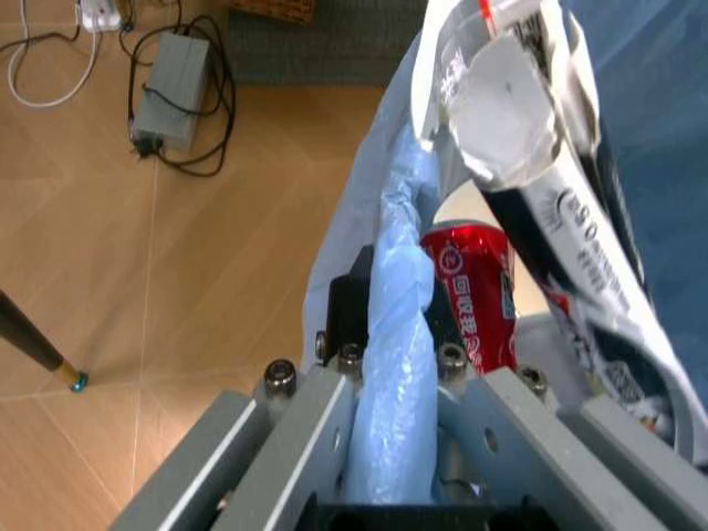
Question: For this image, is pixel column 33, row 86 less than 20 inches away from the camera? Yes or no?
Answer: No

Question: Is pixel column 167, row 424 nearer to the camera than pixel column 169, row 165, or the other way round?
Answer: Pixel column 167, row 424

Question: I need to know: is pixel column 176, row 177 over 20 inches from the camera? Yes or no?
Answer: Yes

